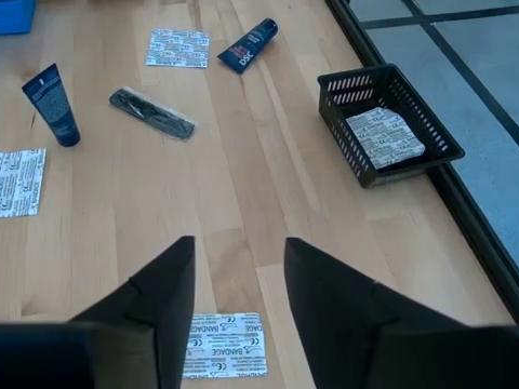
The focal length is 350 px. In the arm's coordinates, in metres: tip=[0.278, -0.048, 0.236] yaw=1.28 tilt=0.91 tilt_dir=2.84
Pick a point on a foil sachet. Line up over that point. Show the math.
Foil sachet: at (226, 345)
Where the gripper would land: (218, 355)
Offset right in the picture: about 0.008 m
Offset up in the picture: about 0.009 m
Picture right, in the arm's axes = (cos(yaw), sin(yaw)) = (cos(1.28), sin(1.28)) = (0.287, 0.958)
Picture up, in the arm's axes = (-sin(yaw), cos(yaw)) = (-0.958, 0.287)
Move = offset right * picture right + offset up * picture up = 0.008 * (0.287, 0.958) + 0.009 * (-0.958, 0.287) = (-0.006, 0.010) m
Goal = tip + move = (0.278, -0.048) + (-0.006, 0.010) = (0.272, -0.038) m
Length of the move = sqrt((-0.006)^2 + 0.010^2) = 0.012 m
Lined up before the move (within 0.02 m)? 0.012 < 0.02, so yes
